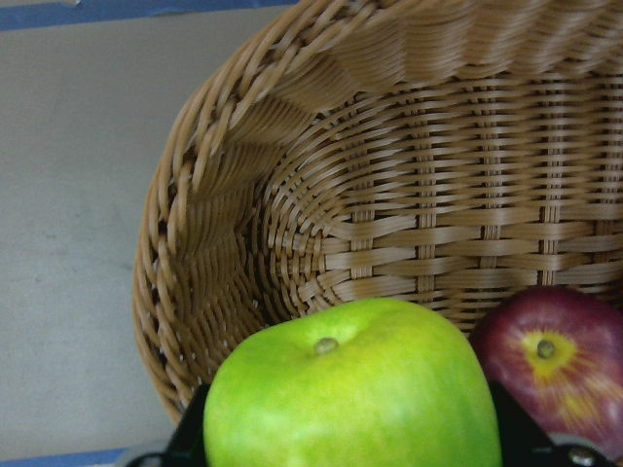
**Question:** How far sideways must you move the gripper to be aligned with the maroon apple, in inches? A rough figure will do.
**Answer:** Right by 3 inches.

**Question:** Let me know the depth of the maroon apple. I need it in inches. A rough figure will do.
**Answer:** 7 inches.

